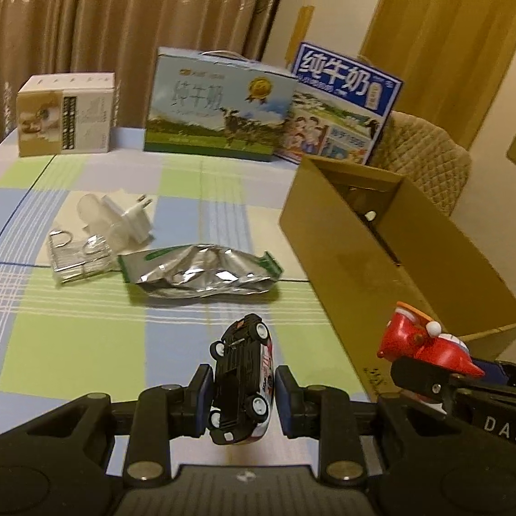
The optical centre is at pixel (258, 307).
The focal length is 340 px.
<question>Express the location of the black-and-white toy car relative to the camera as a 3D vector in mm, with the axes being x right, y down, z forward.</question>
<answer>(-3, 51, 135)</answer>
